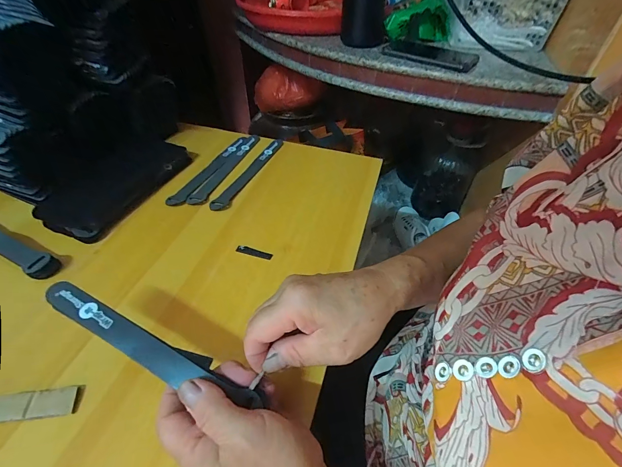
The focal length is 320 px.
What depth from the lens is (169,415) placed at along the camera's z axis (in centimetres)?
20.9

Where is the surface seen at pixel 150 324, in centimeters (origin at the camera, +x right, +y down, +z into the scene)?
(-15.6, 8.8, 31.0)

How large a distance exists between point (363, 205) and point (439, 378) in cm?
29.1

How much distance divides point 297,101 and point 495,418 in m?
0.951

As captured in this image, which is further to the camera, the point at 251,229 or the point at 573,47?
the point at 573,47

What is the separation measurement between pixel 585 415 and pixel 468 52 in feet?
2.381

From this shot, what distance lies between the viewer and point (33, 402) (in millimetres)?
257

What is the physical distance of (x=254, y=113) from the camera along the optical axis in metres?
1.139

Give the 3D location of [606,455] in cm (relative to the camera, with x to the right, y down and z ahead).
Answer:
(11.4, 8.5, 12.3)

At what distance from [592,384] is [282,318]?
15.7cm

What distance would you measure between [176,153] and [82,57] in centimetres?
15.8

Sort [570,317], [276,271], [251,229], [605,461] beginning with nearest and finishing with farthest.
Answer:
[605,461] < [570,317] < [276,271] < [251,229]

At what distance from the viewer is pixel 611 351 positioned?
5.09 inches

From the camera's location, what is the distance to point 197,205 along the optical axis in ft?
1.414

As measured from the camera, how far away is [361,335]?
21.0 cm

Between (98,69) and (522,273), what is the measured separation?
52.6 cm

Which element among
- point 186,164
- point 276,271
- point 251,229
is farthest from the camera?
point 186,164

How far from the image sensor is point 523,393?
159 mm

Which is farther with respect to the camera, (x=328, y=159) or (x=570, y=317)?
(x=328, y=159)

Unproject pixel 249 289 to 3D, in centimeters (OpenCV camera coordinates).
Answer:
(-6.7, 6.1, 34.5)

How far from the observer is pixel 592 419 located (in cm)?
13.2

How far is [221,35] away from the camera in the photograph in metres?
0.765

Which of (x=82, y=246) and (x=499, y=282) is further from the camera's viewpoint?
(x=82, y=246)
